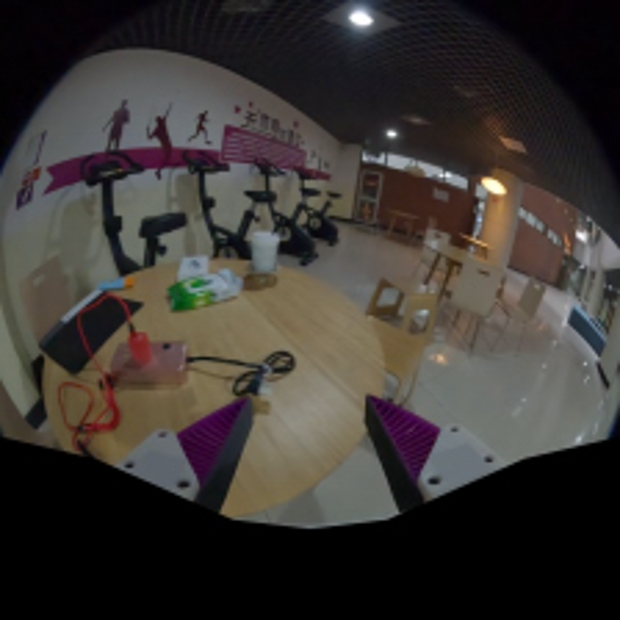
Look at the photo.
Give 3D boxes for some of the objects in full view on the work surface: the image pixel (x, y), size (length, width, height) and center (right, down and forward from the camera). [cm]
- black cable: [280, 363]; [20.1, 10.3, 4.1]; [-11.6, 10.8, 38.6] cm

